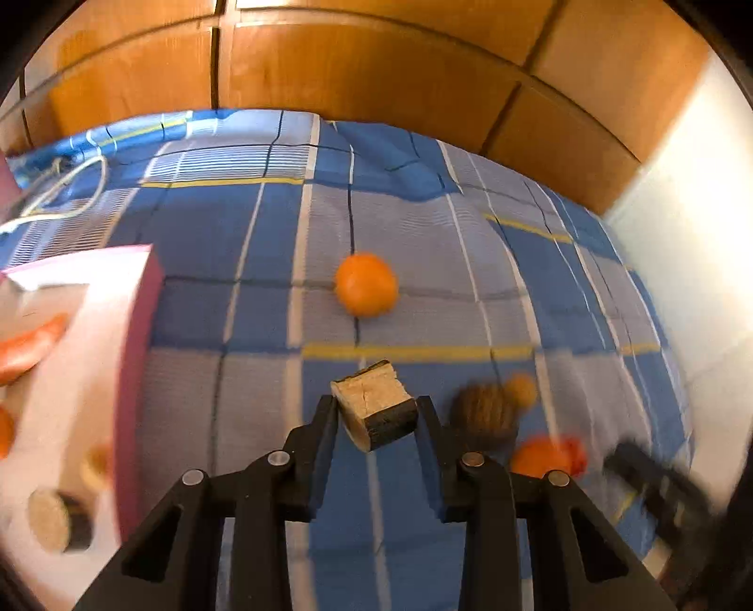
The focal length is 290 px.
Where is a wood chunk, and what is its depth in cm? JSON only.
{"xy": [375, 410], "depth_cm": 10.1}
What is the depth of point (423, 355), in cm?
17.5
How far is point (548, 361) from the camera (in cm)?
18.7
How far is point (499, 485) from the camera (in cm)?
6.3
